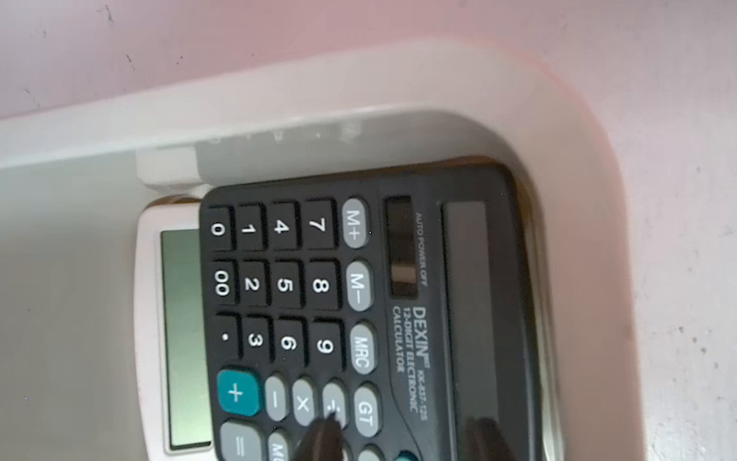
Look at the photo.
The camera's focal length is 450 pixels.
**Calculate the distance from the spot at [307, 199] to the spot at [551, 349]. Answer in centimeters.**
~11.7 cm.

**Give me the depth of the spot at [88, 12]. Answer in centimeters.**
~29.9 cm.

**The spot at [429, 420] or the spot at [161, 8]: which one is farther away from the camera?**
The spot at [161, 8].

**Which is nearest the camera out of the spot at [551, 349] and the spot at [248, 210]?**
The spot at [551, 349].

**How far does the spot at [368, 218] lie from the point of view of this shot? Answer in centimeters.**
~16.0 cm.

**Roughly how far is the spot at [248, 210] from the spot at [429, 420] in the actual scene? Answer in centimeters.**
~10.2 cm.

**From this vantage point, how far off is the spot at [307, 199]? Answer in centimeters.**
~17.4 cm.

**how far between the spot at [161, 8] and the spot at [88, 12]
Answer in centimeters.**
~6.0 cm.

